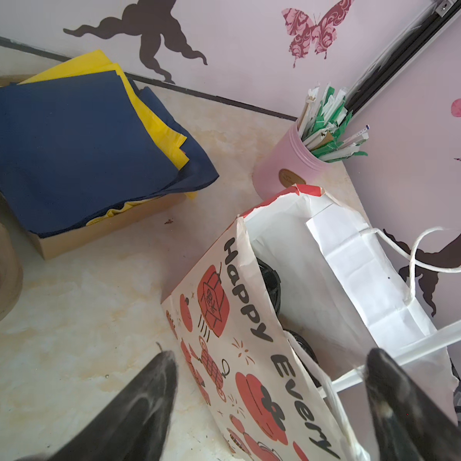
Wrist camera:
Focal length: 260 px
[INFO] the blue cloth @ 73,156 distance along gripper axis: 0.278 metres.
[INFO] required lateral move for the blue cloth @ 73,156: Left.
